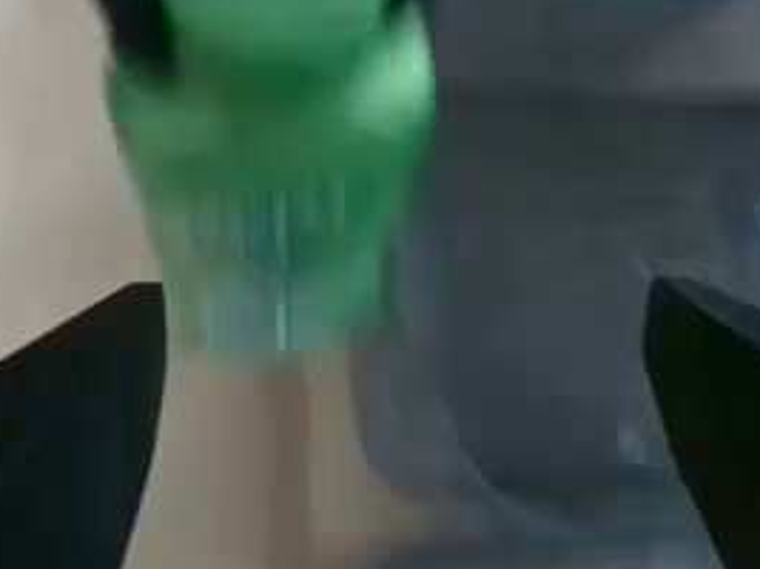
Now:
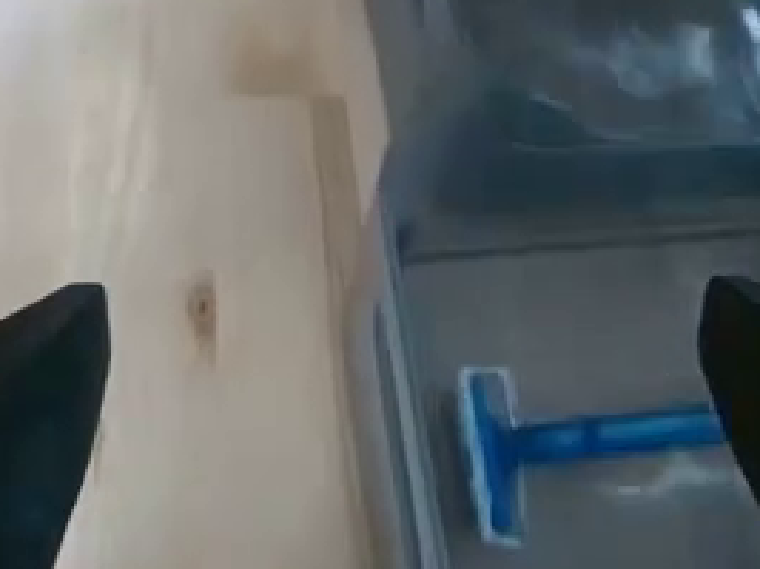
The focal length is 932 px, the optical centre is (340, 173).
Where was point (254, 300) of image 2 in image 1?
out of view
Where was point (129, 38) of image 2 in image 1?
[54, 274]
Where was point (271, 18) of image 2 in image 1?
hidden
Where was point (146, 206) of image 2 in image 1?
hidden
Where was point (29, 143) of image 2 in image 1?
out of view
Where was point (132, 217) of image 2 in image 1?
hidden
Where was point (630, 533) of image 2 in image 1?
out of view
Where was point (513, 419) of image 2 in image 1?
out of view
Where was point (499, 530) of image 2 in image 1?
out of view
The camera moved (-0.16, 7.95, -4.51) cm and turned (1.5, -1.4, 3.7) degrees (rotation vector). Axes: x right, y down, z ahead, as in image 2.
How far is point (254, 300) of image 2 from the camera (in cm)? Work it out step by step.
In image 1: out of view, so can't triangulate
Depth ≈ 26.2 cm
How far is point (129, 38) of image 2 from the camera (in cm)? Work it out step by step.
In image 1: (54, 274)
Lens distortion: small
Without the rotation = (54, 274) rotated by (-1.5, 1.4, -3.7) degrees = (86, 315)
Disparity in y = 315 − 38 = 277 px
Pixels from centre = 315 − 173 = 142 px
Depth = (focal length × move down − pixels from centre × move ahead) ÷ disparity = (932 × 7.95 − 142 × (-4.51)) ÷ 277 = (7409.4 − (-640.42)) ÷ 277 = 8049.82 ÷ 277 = 29.1 cm
